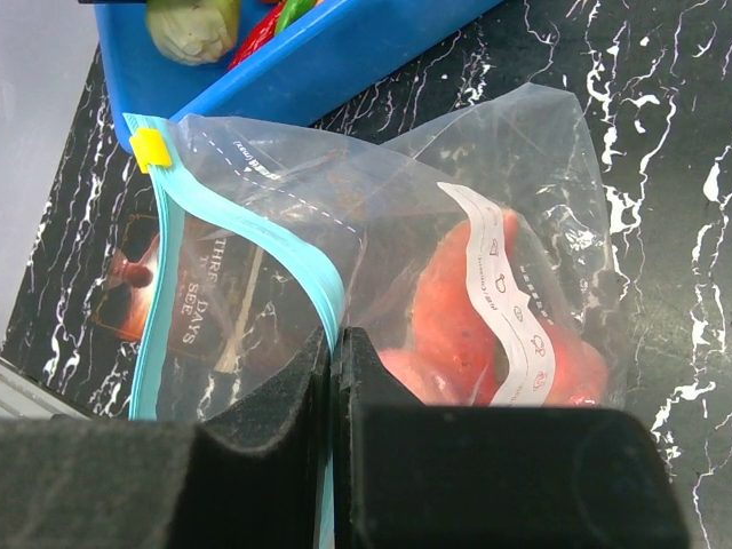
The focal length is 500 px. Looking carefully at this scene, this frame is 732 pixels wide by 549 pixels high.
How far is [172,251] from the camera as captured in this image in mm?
180

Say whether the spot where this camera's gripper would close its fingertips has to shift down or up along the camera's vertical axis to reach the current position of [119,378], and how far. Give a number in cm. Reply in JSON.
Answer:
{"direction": "down", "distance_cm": 9.8}

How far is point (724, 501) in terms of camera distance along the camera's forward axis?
0.299 m

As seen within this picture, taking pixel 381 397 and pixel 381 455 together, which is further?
pixel 381 397

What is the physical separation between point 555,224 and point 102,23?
1.482 ft

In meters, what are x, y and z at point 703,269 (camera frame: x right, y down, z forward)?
(0.223, -0.003, 0.326)

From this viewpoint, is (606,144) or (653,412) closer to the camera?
(653,412)

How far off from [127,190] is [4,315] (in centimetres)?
27.6

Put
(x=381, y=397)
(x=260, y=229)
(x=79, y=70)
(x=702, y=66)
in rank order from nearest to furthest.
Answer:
(x=381, y=397) → (x=260, y=229) → (x=702, y=66) → (x=79, y=70)

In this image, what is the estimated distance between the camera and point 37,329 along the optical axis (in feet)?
2.089

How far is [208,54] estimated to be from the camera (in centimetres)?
49.4

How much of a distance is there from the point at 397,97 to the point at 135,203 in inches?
13.52

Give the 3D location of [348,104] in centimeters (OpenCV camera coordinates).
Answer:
(-1.7, -16.4, 48.0)

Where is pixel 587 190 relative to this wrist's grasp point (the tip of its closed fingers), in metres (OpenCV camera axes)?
(0.171, -0.080, 0.214)

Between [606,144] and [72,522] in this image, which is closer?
[72,522]

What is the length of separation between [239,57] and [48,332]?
42.0 centimetres

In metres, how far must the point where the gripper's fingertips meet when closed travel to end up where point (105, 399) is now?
0.511

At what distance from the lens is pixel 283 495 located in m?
0.062

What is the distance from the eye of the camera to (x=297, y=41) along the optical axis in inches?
14.22

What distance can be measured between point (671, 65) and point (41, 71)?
2.448 feet

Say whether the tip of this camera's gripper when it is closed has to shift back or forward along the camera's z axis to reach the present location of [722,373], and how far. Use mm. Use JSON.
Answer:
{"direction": "forward", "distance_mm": 162}

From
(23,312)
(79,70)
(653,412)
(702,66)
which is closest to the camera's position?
(653,412)

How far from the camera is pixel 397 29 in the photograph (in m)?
0.400

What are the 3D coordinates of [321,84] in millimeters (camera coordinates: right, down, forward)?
(-38, -165, 430)

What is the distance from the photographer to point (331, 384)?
0.124m

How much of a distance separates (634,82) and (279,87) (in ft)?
0.896

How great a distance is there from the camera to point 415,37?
418mm
